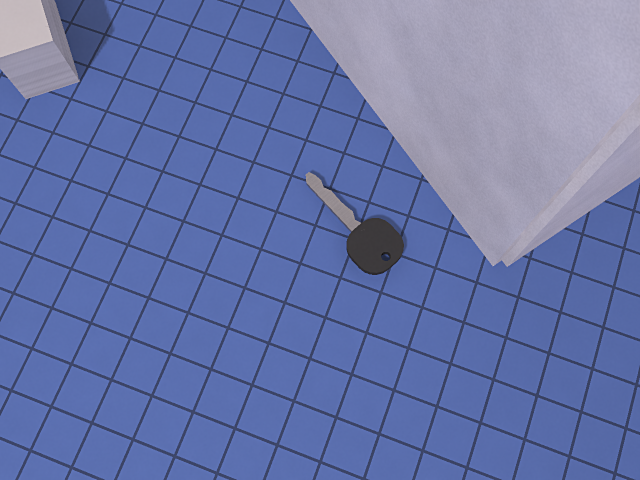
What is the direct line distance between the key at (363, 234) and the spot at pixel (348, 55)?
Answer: about 3.1 inches
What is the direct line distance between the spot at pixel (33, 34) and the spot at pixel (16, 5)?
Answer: about 0.7 inches
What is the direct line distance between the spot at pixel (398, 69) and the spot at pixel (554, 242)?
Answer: about 3.9 inches
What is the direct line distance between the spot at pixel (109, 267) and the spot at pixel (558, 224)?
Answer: about 7.2 inches
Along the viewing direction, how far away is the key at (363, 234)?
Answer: about 11.8 inches
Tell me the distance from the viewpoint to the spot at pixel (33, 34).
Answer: about 11.6 inches
